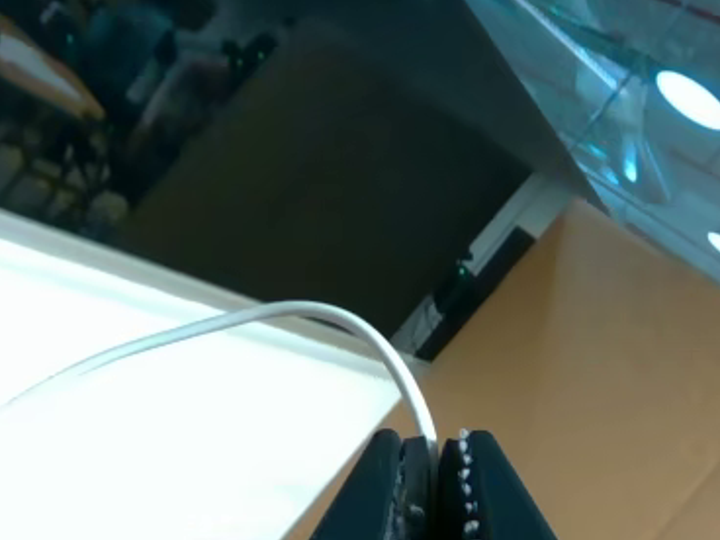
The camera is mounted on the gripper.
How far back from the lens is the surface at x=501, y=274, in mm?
1063mm.
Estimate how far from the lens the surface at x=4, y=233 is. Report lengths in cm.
53.9cm.
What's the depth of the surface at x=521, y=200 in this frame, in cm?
112.3cm.
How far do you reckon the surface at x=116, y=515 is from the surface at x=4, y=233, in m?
0.427m.
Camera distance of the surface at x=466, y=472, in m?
0.080m.
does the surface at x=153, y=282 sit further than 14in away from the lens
Yes.
